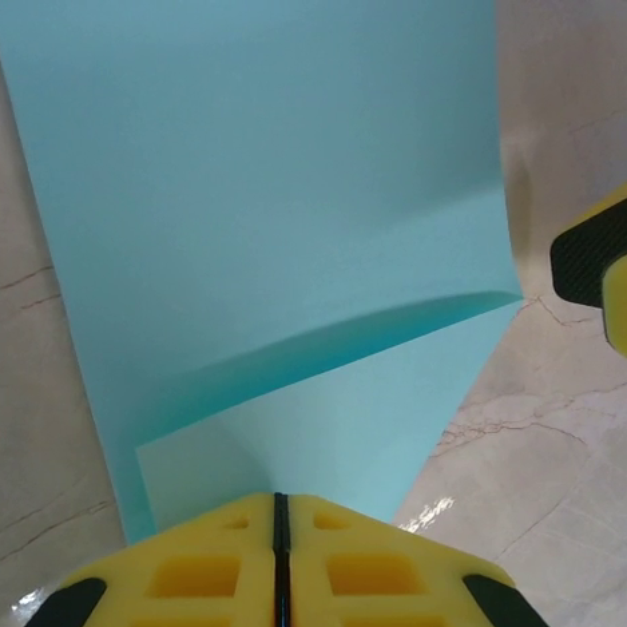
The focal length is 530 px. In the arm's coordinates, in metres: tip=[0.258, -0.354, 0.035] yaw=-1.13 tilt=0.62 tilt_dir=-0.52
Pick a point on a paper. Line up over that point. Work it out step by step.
Paper: at (265, 174)
Spot straight below the gripper: (242, 488)
Gap right in the image ≈ 0.005 m
Gap up in the image ≈ 0.063 m
Image right, in the arm's axes = (cos(yaw), sin(yaw)) = (cos(-1.13), sin(-1.13)) = (0.427, -0.904)
Image up, in the arm's axes = (-sin(yaw), cos(yaw)) = (0.904, 0.427)
Move = gap right × image right + gap up × image up = 0.005 × (0.427, -0.904) + 0.063 × (0.904, 0.427) = (0.059, 0.022) m
Target = tip + move = (0.258, -0.354) + (0.059, 0.022) = (0.317, -0.332) m
Distance to move = √(0.059² + 0.022²) = 0.063 m
Lined up already (within 0.02 m)? 0.063 ≥ 0.02, so no
